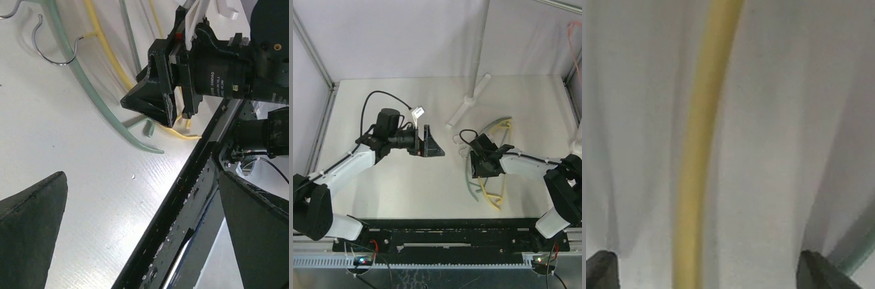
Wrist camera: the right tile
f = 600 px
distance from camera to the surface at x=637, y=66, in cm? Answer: ~13.2 centimetres
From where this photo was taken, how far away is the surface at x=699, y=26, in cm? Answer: ~12.8 centimetres
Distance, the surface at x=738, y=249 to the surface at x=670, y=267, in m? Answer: ~0.018 metres
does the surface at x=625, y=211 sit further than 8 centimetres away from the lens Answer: yes
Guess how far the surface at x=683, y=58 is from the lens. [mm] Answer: ~131 millimetres
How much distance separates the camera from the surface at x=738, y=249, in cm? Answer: ~14.8 centimetres
